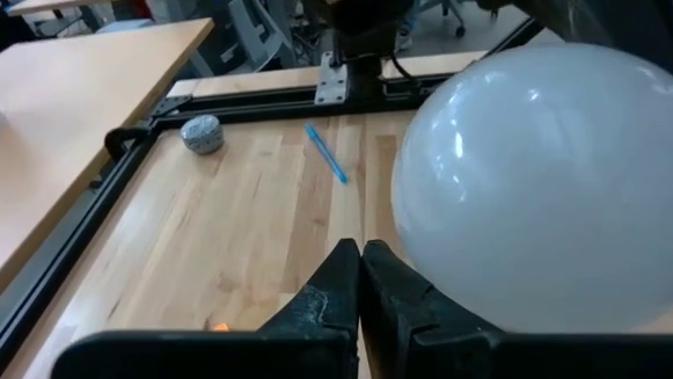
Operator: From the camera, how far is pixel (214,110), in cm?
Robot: Depth: 65.6 centimeters.
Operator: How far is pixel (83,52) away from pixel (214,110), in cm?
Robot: About 73.6 centimeters, straight-line.
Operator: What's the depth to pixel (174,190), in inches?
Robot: Approximately 21.1 inches.
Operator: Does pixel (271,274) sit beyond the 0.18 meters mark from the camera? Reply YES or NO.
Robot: YES
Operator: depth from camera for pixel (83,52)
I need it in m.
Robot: 1.086 meters, roughly.
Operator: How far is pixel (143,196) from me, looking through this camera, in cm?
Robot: Depth: 53.5 centimeters.
